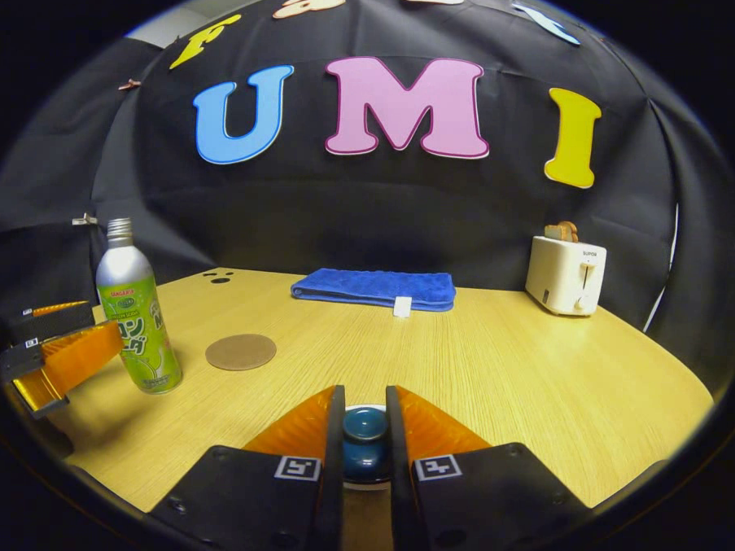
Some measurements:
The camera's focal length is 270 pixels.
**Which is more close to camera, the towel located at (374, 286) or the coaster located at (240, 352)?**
That's the coaster.

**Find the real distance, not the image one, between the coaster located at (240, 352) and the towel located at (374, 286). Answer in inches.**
It's about 14.6 inches.

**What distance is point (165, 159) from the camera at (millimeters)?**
Its depth is about 594 millimeters.

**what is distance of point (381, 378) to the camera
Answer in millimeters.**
Estimated at 285 millimeters.

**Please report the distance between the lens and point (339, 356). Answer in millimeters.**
About 334 millimeters.

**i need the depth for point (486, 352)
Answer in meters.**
About 0.340 meters from the camera.

